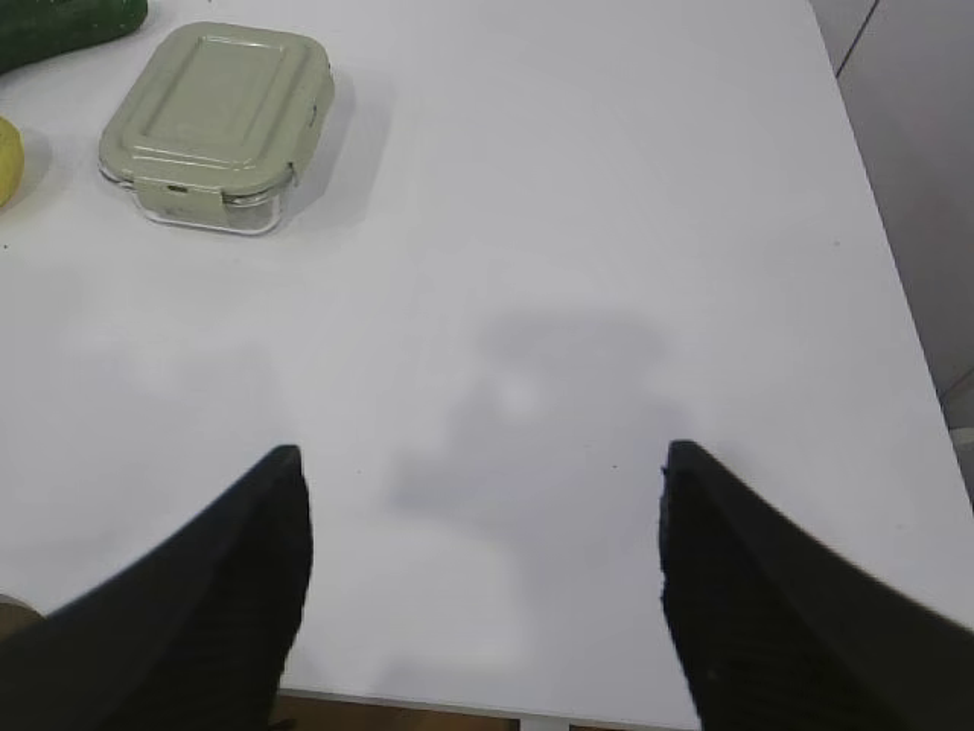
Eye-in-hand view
In the left-right direction, the lunch box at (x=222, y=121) is displaced from the claw by 13.5 cm to the left.
The lemon lies roughly 41.7 cm from the fingertips.
The remaining forward travel before the fingers are even with the lunch box is 32.5 cm.
